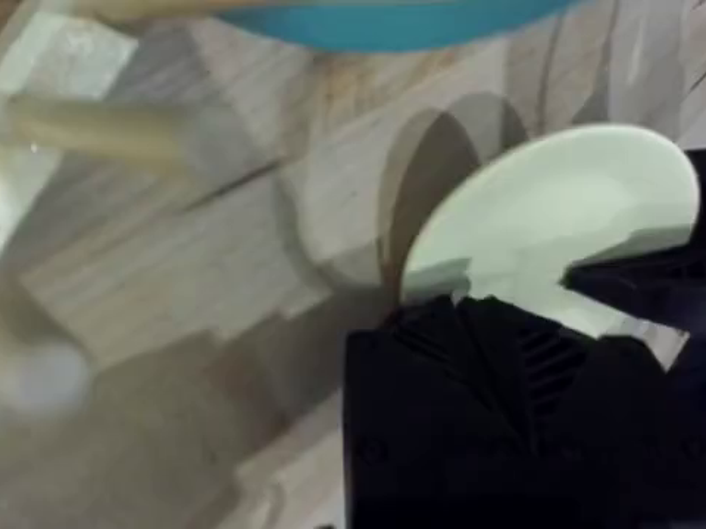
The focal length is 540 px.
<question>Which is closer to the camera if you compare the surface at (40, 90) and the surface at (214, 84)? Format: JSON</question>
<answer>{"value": "surface at (40, 90)"}</answer>
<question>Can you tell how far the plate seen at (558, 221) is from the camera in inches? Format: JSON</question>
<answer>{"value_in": 7.8}</answer>
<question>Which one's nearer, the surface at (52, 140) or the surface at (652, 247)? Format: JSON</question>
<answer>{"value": "surface at (52, 140)"}</answer>
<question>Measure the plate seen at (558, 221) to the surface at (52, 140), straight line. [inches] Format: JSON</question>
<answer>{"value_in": 6.7}</answer>
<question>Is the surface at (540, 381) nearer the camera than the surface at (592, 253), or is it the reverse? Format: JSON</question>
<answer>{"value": "surface at (540, 381)"}</answer>
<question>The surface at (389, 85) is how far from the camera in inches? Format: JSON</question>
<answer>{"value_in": 6.7}</answer>
